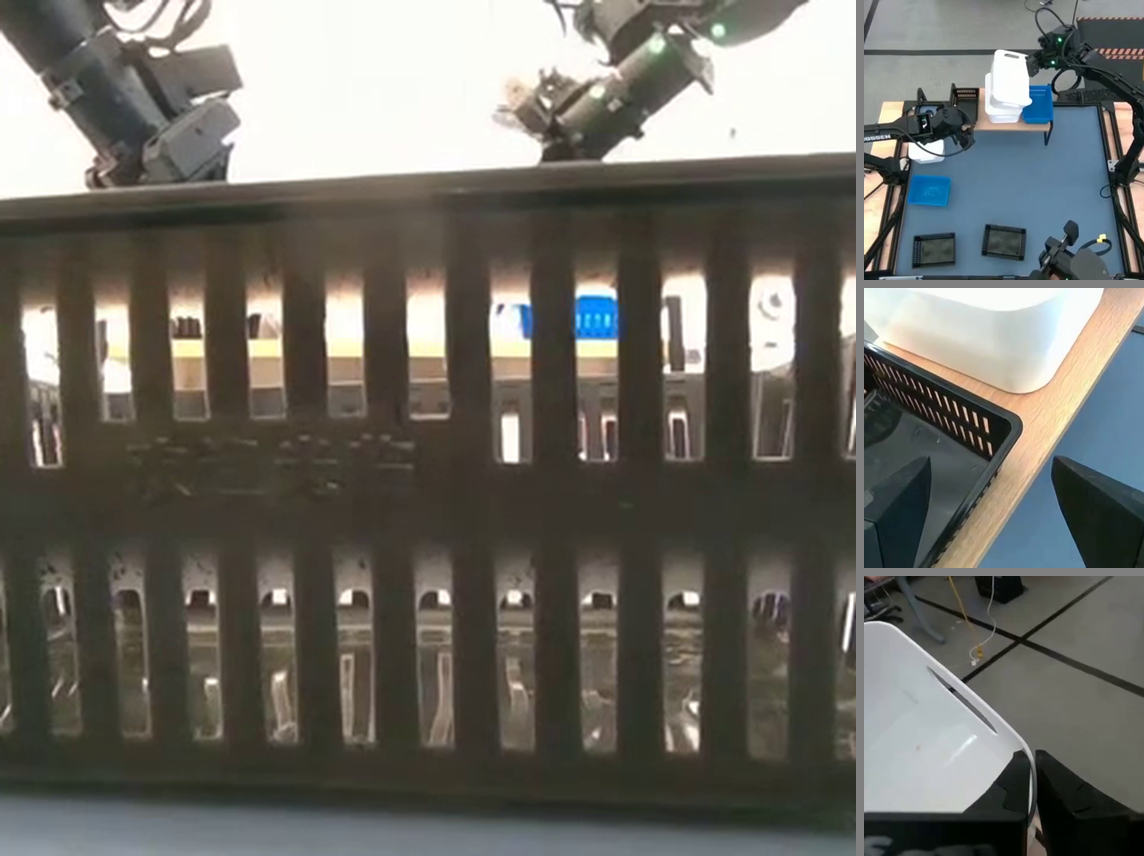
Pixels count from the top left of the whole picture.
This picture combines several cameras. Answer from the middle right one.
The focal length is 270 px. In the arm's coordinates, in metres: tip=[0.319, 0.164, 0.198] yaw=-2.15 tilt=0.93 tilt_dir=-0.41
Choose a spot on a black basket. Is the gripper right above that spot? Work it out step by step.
Black basket: pixel (867, 437)
Spot straight below the gripper: (992, 471)
Gap right in the image ≈ -0.100 m
Gap up in the image ≈ 0.056 m
Image right, in the arm's axes = (cos(yaw), sin(yaw)) = (cos(-2.15), sin(-2.15)) = (-0.547, -0.837)
Image up, in the arm's axes = (-sin(yaw), cos(yaw)) = (0.837, -0.547)
Move = gap right × image right + gap up × image up = -0.100 × (-0.547, -0.837) + 0.056 × (0.837, -0.547) = (0.102, 0.053) m
Target = tip + move = (0.319, 0.164) + (0.102, 0.053) = (0.421, 0.217) m
Distance to move = √(0.102² + 0.053²) = 0.115 m
Lined up (within 0.02 m)? 0.115 ≥ 0.02, so no
